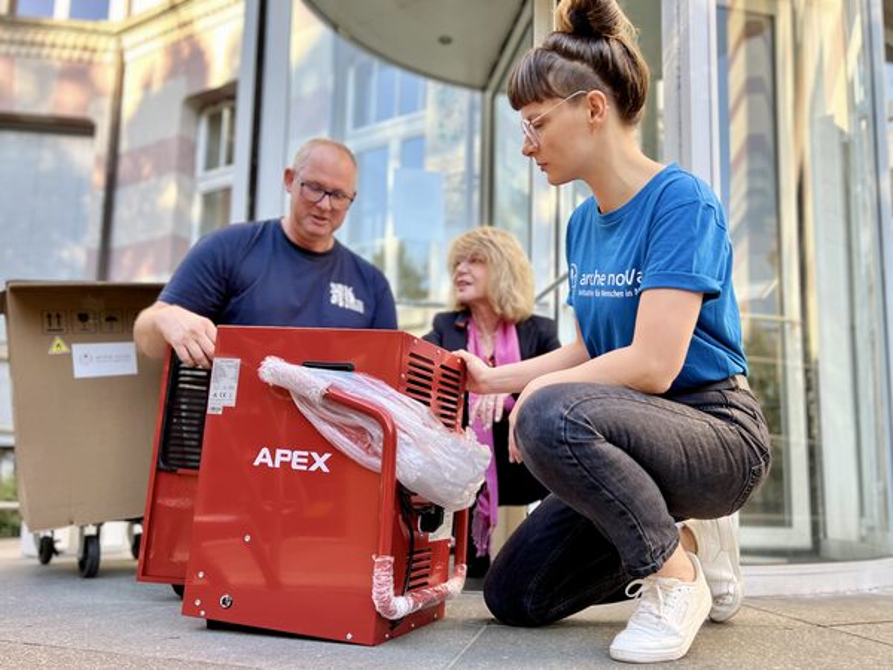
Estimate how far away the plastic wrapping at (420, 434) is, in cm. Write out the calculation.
Edges: (261, 361), (482, 485)
True size ≈ 40.7 cm
Apparent size = √((482 - 261)² + (485 - 361)²) = 253 px
Focal length ≈ 800 px
Distance = focal length · true size / apparent size = 800 · 40.7 / 253 = 128.7 cm
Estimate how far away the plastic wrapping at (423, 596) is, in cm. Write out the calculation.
Edges: (371, 587), (463, 587)
True size ≈ 14.2 cm
Apparent size = 463 - 371 = 92 px
Distance = focal length · true size / apparent size = 800 · 14.2 / 92 = 123.5 cm
